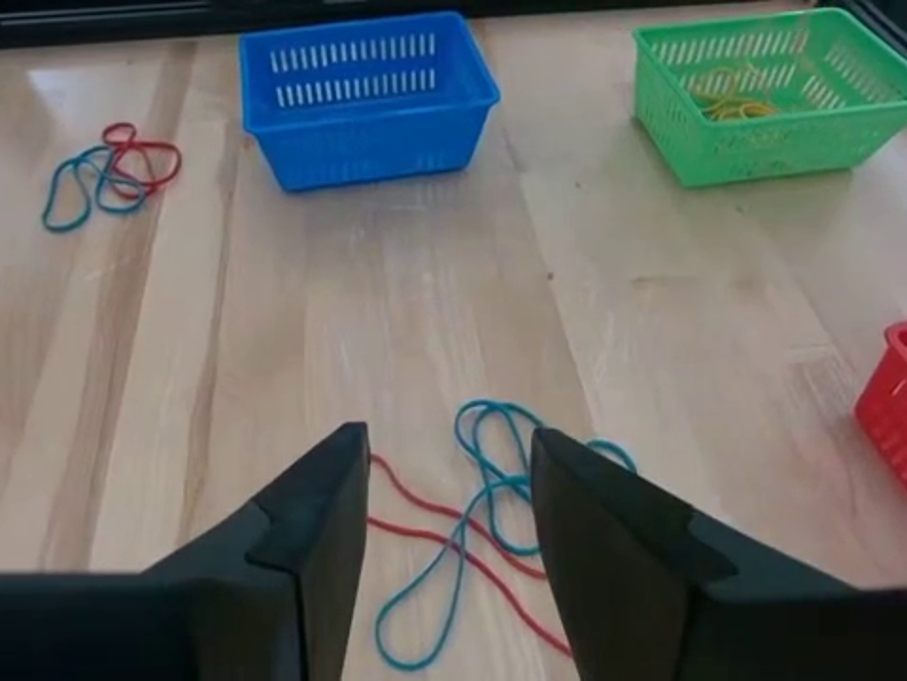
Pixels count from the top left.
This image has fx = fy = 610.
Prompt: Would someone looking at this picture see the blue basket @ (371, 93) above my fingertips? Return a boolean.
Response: True

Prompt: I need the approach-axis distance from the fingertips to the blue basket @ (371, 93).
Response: 0.39 meters

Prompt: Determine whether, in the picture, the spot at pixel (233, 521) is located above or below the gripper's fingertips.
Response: Below

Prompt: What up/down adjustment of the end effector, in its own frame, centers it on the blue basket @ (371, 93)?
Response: 0.07 meters up

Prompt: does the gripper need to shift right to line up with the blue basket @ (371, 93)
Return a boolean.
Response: False

